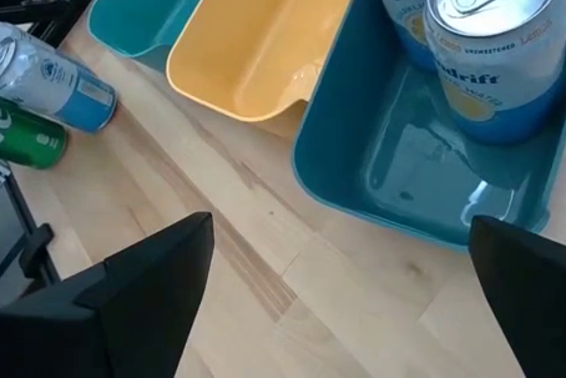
Q: Tell me if the silver can near (30, 74) is further right than the fingers. (yes/no)
A: No.
Q: Which way is the blue tray near (387, 164) from the gripper, left or right? Use a full sentence.
A: In this image, the blue tray near (387, 164) sits on the gripper's right.
Q: How far to go forward till I'm level with the silver can near (30, 74)? Use a full sentence.
A: Along the tool axis, the silver can near (30, 74) sits beyond the tool tip by 31.0 cm.
Q: Measured only along the gripper's pointing direction, how far away from the fingertips is the blue tray near (387, 164)? Use a full sentence.
A: The forward distance from the fingertips along the gripper's axis to the blue tray near (387, 164) is 18.5 cm.
